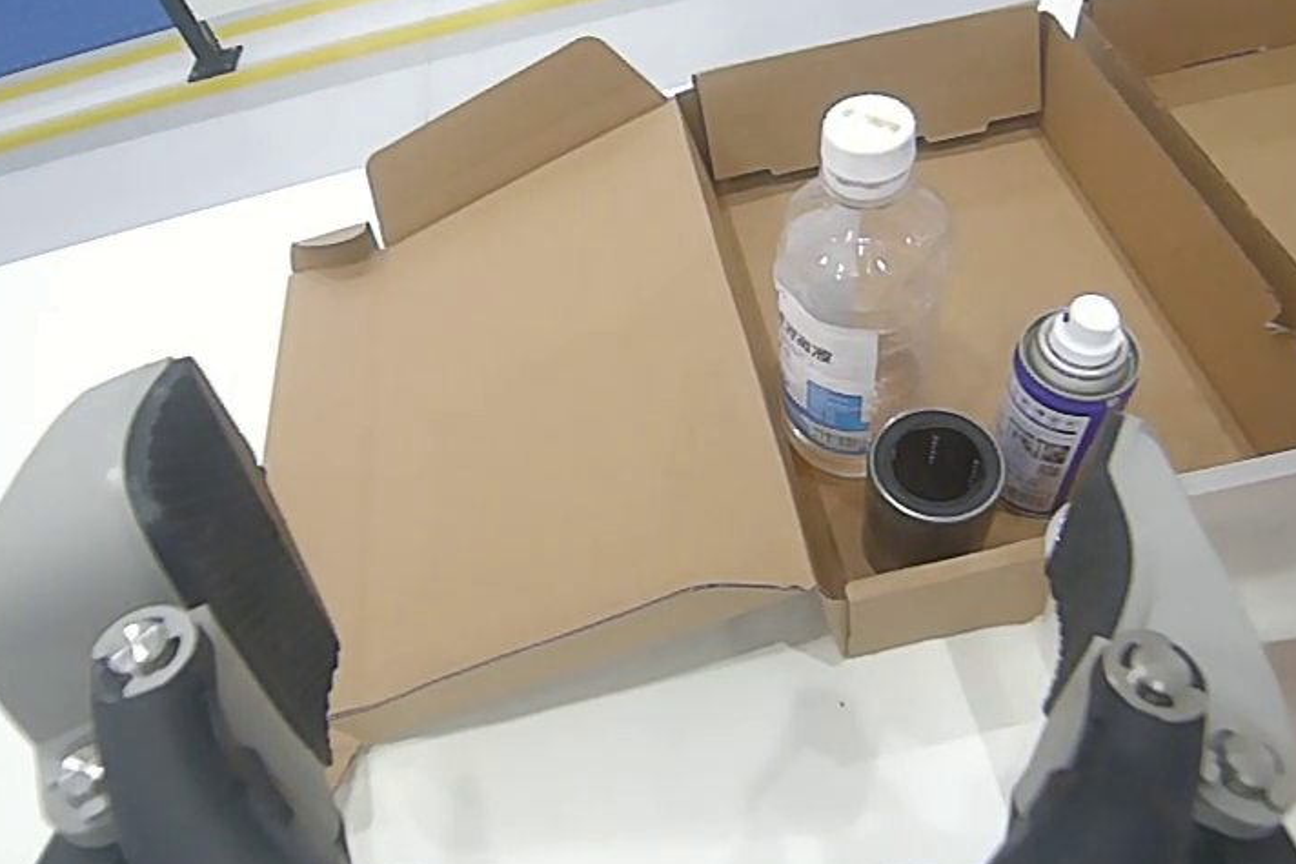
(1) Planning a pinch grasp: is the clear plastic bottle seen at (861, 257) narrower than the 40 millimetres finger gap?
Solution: No
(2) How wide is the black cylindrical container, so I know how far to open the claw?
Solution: 47 millimetres
